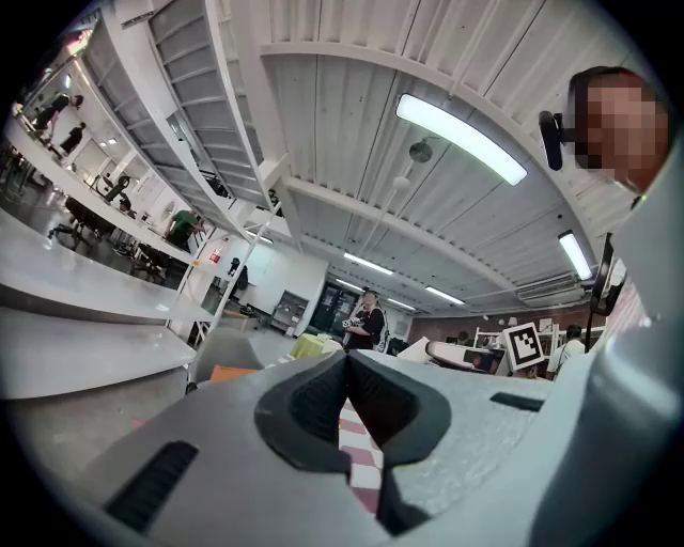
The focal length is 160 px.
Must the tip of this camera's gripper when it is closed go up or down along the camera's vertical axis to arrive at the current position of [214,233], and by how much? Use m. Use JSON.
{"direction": "up", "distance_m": 0.492}

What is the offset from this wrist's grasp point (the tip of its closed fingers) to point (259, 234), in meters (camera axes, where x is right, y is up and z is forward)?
(-0.913, 0.450, 1.485)

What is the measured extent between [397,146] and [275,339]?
4527 mm

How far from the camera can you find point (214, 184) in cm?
449.4

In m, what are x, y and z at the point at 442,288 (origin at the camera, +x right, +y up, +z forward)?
(2.959, -0.528, 4.350)

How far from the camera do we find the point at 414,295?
477.7 centimetres

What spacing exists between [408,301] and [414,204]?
3.457 metres

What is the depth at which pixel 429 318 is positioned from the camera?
4612 mm

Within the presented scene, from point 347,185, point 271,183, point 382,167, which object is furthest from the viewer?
point 347,185

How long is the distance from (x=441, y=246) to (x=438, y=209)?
2.361 feet

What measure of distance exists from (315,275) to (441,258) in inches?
138.25

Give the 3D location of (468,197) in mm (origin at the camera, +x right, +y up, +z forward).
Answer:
(1584, 943, 1637)

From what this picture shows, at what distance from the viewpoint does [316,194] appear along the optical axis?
8.177 ft

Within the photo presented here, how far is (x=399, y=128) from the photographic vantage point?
1.287 m

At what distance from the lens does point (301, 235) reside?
449.6 centimetres

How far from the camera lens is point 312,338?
6.799 feet

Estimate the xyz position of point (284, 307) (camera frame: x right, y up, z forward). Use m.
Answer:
(-1.780, -1.091, 4.671)

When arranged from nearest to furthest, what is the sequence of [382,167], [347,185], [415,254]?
[382,167] → [347,185] → [415,254]

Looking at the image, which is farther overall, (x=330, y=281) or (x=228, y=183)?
(x=330, y=281)

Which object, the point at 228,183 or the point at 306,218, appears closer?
the point at 228,183

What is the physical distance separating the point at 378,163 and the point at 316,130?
0.884 metres

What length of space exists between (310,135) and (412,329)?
206.00 inches

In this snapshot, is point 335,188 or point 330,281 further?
point 330,281

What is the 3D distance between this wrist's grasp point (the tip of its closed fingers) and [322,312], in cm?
472.3

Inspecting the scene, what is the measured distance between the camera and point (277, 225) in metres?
4.446

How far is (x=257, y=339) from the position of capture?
317.9 cm

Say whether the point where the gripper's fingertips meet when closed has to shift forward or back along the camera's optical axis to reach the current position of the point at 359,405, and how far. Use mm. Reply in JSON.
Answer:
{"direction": "back", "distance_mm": 21}
